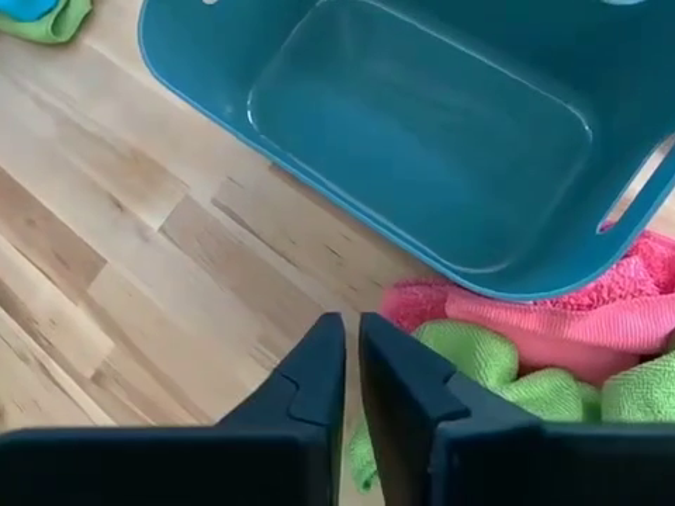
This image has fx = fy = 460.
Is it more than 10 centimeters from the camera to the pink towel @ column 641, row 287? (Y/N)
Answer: Y
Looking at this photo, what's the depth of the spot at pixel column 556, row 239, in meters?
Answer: Estimated at 0.287 meters.
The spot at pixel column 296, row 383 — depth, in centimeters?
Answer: Roughly 7.0 centimeters.
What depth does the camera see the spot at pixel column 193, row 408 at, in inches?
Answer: It's about 12.9 inches away.
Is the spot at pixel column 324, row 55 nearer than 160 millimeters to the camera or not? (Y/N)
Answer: N
